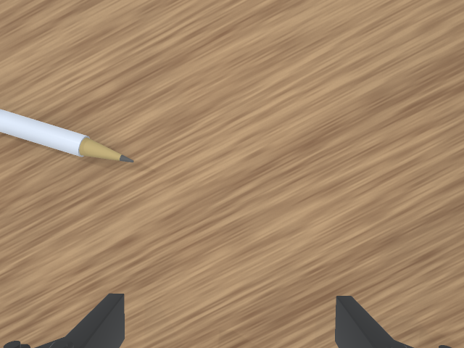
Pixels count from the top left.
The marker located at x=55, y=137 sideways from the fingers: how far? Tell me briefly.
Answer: About 0.089 m left, I think.
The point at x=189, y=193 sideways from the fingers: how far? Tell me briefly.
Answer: About 0.022 m left, I think.
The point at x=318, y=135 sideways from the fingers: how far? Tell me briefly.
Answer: About 0.047 m right, I think.
